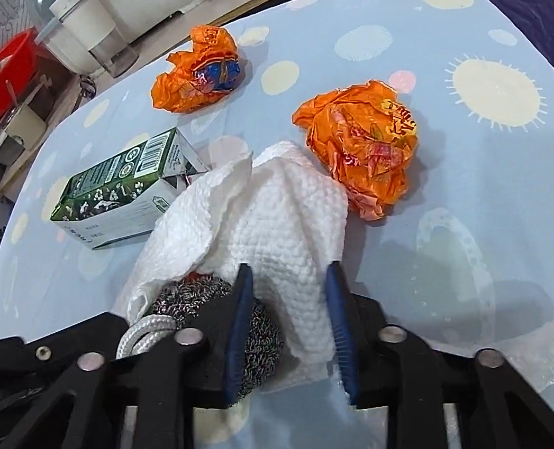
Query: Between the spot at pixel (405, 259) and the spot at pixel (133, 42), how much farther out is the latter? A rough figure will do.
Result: 460 millimetres, approximately.
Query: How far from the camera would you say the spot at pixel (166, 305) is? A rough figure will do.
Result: I'd estimate 118 millimetres.
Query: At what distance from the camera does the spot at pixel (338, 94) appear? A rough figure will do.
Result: Somewhere near 171 millimetres.
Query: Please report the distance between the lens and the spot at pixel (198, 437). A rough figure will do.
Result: Somewhere near 142 millimetres.
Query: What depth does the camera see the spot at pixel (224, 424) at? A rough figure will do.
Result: Estimated at 141 millimetres.
